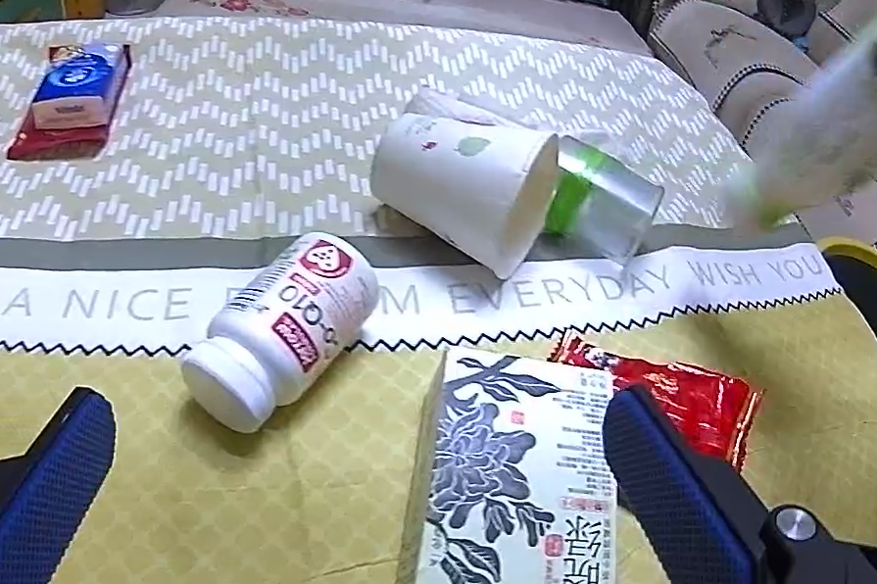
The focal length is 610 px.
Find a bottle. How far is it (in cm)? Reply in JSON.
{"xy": [305, 308], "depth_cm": 23.1}
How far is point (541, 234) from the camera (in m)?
0.343
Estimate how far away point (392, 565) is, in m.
0.197
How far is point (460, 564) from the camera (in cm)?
17.2
